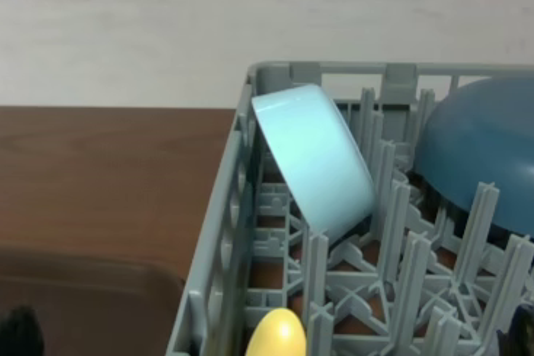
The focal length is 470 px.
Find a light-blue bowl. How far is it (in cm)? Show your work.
Pixel: (304, 127)
Edge pixels: (284, 90), (353, 227)
Span in the image = √((353 − 284)² + (227 − 90)²) = 153 px
Actual span ≈ 9.9 cm
Depth = focal length × actual span / span in the image = 470 × 9.9 / 153 = 30.4 cm
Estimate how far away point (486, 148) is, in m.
0.313
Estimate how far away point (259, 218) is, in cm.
40.6
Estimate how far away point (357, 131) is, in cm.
50.2
